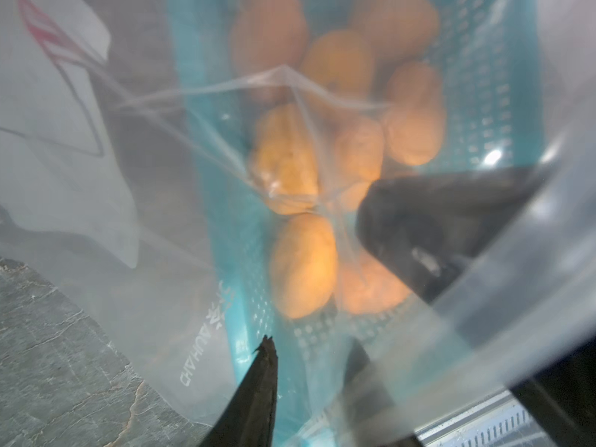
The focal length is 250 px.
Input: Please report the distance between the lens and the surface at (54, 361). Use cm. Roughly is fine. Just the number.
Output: 23
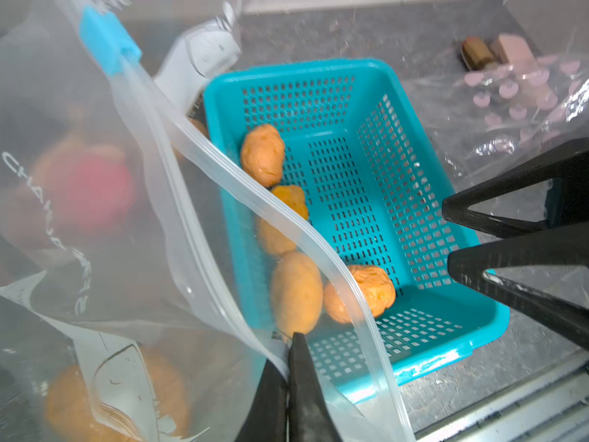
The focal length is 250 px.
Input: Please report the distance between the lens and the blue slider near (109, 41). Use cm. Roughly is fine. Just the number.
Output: 8
